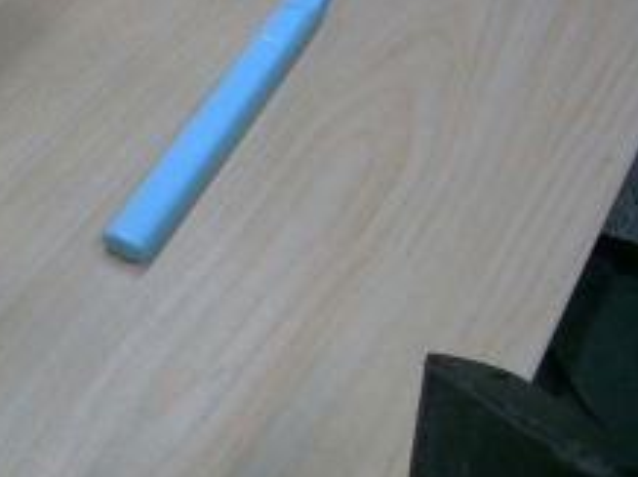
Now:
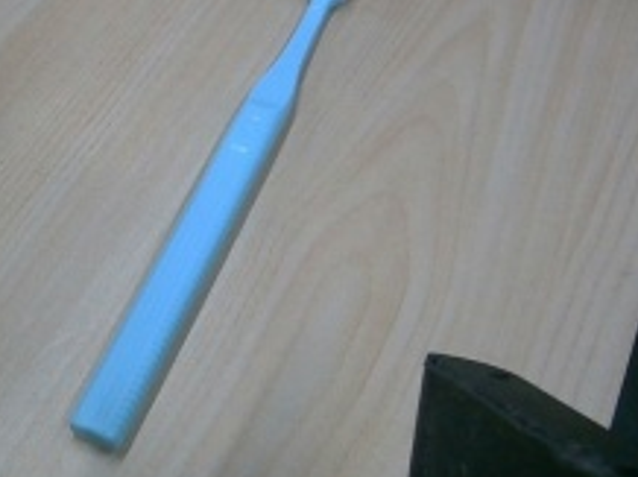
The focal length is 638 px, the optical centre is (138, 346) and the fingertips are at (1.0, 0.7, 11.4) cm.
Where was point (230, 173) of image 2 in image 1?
[260, 57]
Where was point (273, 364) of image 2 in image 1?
[285, 208]
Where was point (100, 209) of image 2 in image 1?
[143, 84]
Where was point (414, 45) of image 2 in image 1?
out of view
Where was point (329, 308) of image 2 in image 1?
[337, 170]
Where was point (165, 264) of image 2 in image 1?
[196, 122]
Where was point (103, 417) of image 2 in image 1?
[134, 228]
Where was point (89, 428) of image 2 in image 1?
[120, 237]
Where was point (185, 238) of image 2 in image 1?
[216, 103]
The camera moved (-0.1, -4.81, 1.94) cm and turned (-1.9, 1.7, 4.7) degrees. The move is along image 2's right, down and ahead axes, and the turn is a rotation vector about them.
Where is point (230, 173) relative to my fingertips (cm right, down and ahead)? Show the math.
Match in image 1: (260, 57)
Lens distortion: small
Corrected for the turn = (260, 57) rotated by (1.9, -1.7, -4.7) degrees = (217, 24)
Disparity in y = 24 − 173 = -149 px
Pixels from centre = 24 − 346 = -322 px
Depth = (focal length × move down − pixels from centre × move ahead) / disparity = (638 × (-4.81) − (-322) × 1.94) / (-149) = (-3068.78 − (-624.68)) / (-149) = -2444.1 / (-149) = 16.4 cm
Right of the camera = (x − centre x) × depth / focal length = (230 − 138) × 16.4 / 638 = 2.4 cm
Down from the camera = (y − centre y) × depth / focal length = (173 − 346) × 16.4 / 638 = -4.4 cm
Offset = (right, down, depth) − fingertips = (2.4, -4.4, 16.4) − (1.0, 0.7, 11.4) = (1.4, -5.1, 5.0) cm
Between the fingers? no
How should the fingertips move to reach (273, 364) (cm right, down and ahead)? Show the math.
Match in image 1: (285, 208)
Lens distortion: small
Corrected for the turn = (285, 208) rotated by (1.9, -1.7, -4.7) degrees = (254, 176)
Disparity in y = 176 − 364 = -188 px
Pixels from centre = 176 − 346 = -170 px
Depth = (focal length × move down − pixels from centre × move ahead) / disparity = (638 × (-4.81) − (-170) × 1.94) / (-188) = (-3068.78 − (-329.8)) / (-188) = -2738.98 / (-188) = 14.6 cm
Right of the camera = (x − centre x) × depth / focal length = (273 − 138) × 14.6 / 638 = 3.1 cm
Down from the camera = (y − centre y) × depth / focal length = (364 − 346) × 14.6 / 638 = 0.4 cm
Offset = (right, down, depth) − fingertips = (3.1, 0.4, 14.6) − (1.0, 0.7, 11.4) = (2.1, -0.3, 3.2) cm
Between the fingers? no
